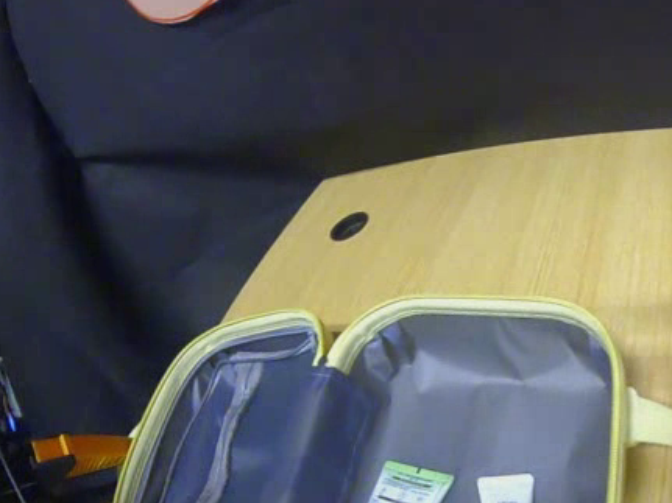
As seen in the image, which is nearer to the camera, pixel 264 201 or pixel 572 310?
pixel 572 310

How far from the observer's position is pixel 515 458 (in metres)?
0.271

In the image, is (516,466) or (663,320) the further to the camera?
(663,320)

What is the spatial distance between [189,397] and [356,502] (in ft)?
0.709

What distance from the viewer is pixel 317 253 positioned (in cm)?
63.4

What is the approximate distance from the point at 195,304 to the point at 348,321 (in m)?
0.400

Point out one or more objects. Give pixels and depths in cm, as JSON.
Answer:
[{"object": "suitcase", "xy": [512, 380], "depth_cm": 31.4}]

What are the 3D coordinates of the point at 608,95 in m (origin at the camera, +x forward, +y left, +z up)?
(0.459, -0.269, 0.203)

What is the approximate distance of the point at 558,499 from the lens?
9.21 inches

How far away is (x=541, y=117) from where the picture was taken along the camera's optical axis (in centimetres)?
52.4

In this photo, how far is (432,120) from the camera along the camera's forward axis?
23.16 inches

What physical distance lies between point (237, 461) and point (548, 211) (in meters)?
0.391

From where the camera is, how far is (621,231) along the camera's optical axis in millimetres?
396

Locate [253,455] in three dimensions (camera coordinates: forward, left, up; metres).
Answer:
(0.367, 0.079, -0.171)

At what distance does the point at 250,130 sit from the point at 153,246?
0.774 ft

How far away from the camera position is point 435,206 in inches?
22.60

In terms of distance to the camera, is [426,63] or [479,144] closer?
[426,63]

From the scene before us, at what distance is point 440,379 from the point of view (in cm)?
35.2
